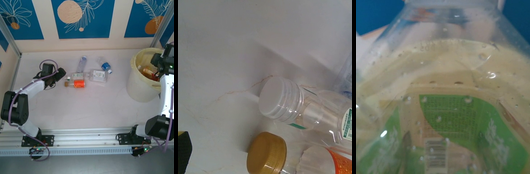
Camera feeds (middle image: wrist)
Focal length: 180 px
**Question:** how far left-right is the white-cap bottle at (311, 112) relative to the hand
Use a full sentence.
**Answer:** The horizontal offset in the image from the tool tip to the white-cap bottle at (311, 112) is 3.2 cm to the right.

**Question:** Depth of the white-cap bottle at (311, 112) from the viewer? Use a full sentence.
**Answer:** The range from the camera to the white-cap bottle at (311, 112) is 16.7 cm.

